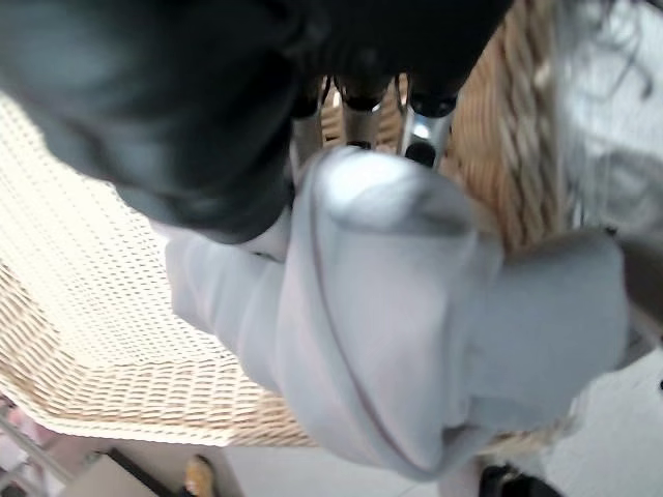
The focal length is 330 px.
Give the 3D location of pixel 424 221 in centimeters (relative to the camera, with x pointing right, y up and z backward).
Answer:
(2.6, 1.0, -7.8)

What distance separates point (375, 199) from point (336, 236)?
1.4 centimetres

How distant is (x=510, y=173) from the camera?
0.169m

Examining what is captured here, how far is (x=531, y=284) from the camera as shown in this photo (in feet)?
0.267

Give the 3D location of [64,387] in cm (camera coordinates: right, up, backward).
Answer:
(-24.9, -12.3, -32.5)

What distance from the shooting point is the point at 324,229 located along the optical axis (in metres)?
0.086

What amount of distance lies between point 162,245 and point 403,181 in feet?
0.778

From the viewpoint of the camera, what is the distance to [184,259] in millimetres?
125

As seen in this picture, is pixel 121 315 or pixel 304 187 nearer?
pixel 304 187

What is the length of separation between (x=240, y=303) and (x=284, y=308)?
23 millimetres

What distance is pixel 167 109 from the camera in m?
0.048

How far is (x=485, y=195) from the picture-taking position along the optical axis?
0.183 meters

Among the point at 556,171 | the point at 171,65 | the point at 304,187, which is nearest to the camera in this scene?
the point at 171,65

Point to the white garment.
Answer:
(394, 312)

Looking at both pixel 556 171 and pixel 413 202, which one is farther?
pixel 556 171

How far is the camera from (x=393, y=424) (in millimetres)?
84

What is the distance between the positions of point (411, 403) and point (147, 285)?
10.55 inches

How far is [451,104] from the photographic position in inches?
3.79
